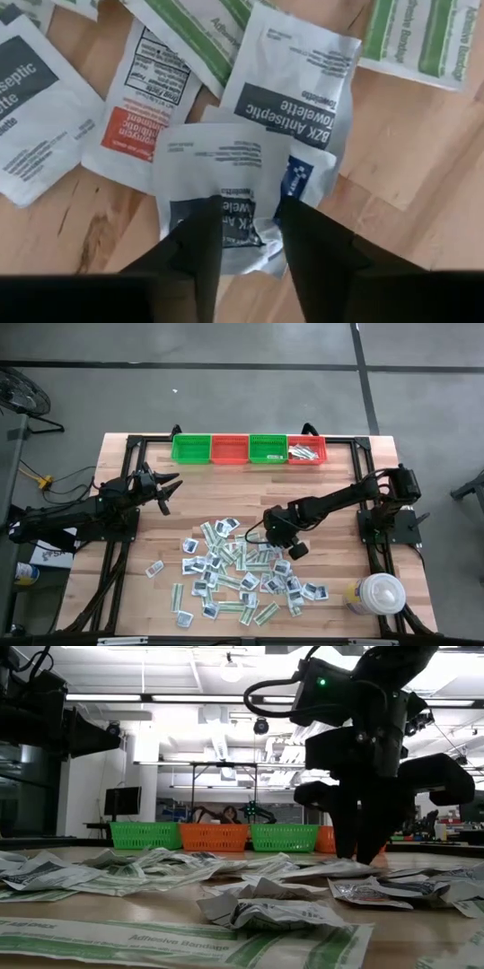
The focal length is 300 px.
Operator: Estimate how far the white towelette packet at 220,162 sits to the left or right of the gripper tips.
Robot: 1.2 cm to the left.
Operator: In the wrist view, how should the gripper be shifted to sit in line with the foil at 270,241?
Robot: 0.4 cm to the right; 0.7 cm down.
Operator: How far is the white towelette packet at 220,162 from the tool's pointing line, up or down, in the wrist camera image?
Robot: 1.8 cm up.
